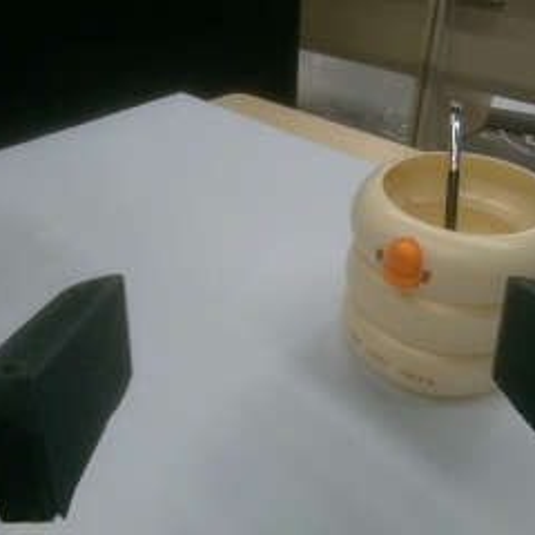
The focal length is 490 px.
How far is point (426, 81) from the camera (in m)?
1.70
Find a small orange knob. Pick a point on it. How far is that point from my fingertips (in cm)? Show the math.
Where the fingertips would meet: at (304, 295), depth ≈ 11.2 cm
Small orange knob: at (402, 261), depth ≈ 20.4 cm
Ahead = object depth - fingertip depth = 20.4 - 11.2 = 9.2 cm
Right of the fingertips ≈ 4.8 cm
Down from the fingertips ≈ -0.9 cm
Straight-line distance = sqrt(ahead^2 + right^2 + down^2) = sqrt(9.2^2 + 4.8^2 + (-0.9)^2) = 10.4 cm
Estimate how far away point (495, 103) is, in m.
2.17
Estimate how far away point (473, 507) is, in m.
0.21
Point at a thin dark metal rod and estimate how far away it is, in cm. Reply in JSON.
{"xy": [453, 170], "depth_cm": 25.1}
